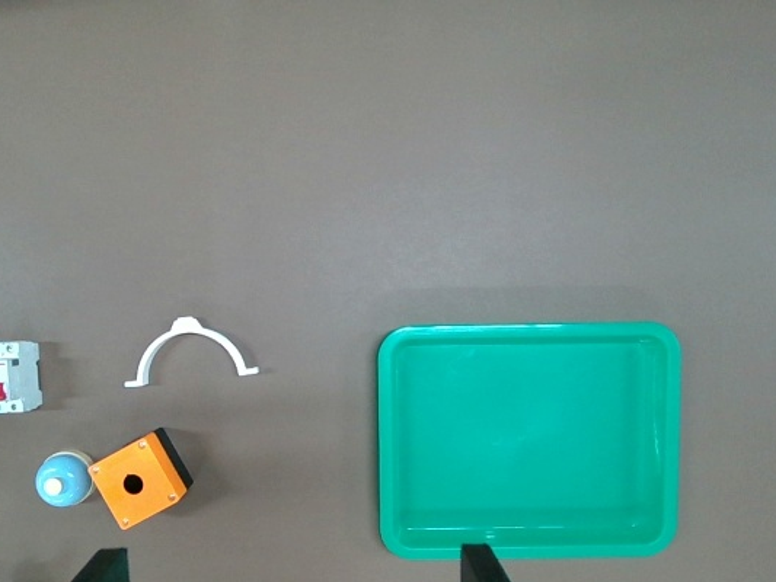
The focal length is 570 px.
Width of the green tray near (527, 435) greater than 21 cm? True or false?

True.

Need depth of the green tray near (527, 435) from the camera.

64.3 cm.

